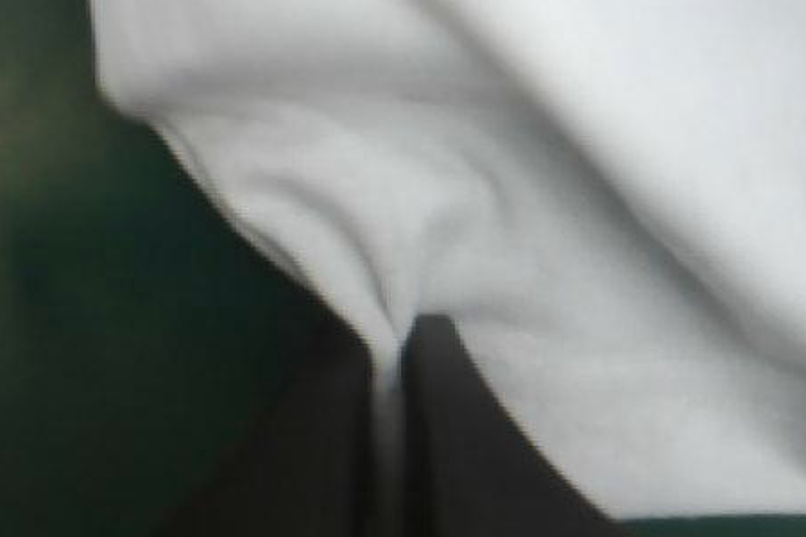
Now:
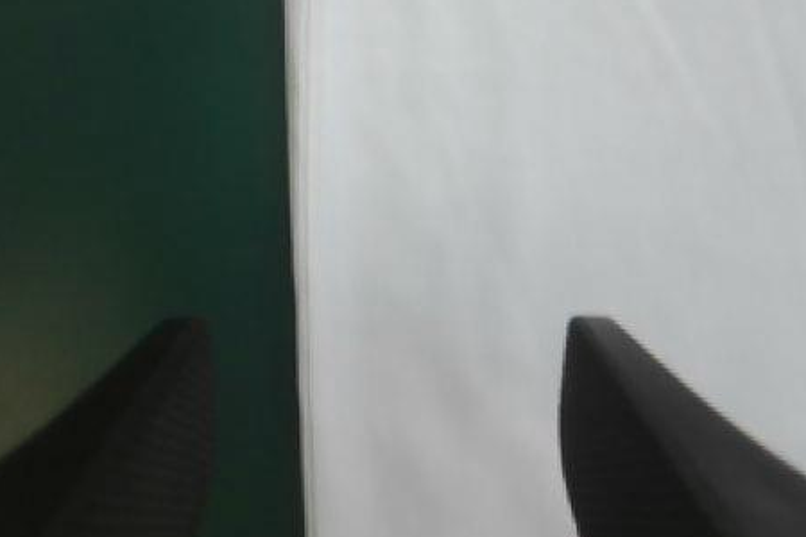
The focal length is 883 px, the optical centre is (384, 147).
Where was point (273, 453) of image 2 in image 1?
out of view
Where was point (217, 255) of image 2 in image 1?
out of view
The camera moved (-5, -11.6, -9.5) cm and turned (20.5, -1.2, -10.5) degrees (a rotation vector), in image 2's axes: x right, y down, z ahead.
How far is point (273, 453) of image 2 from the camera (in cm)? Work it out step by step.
In image 1: out of view, so can't triangulate
Depth by eye ≈ 21.3 cm
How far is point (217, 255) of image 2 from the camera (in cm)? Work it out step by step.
In image 1: out of view, so can't triangulate
Depth by eye ≈ 21.7 cm
